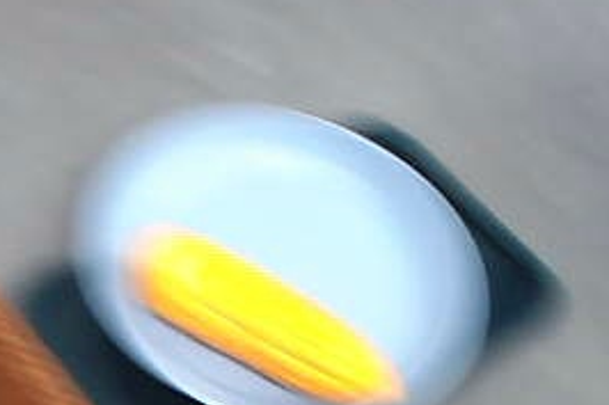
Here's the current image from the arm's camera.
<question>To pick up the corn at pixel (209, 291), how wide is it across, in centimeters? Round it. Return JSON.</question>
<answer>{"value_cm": 5}</answer>
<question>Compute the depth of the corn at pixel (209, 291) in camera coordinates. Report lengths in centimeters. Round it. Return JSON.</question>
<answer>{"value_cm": 53}</answer>
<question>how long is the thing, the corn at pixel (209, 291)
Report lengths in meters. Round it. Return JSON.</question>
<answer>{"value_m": 0.16}</answer>
